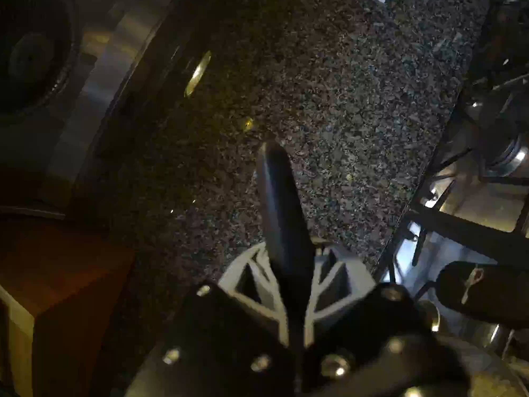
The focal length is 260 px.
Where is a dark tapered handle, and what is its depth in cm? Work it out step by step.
Pixel: (285, 227)
Endpoints: (264, 236), (306, 224)
Size in the image = √((306 - 264)² + (236 - 224)²) = 44 px
Physical size ≈ 1.8 cm
Depth = focal length × physical size / size in the image = 260 × 1.8 / 44 = 10.6 cm
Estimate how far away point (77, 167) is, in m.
0.440
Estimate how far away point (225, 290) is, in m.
0.082
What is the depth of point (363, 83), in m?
0.535
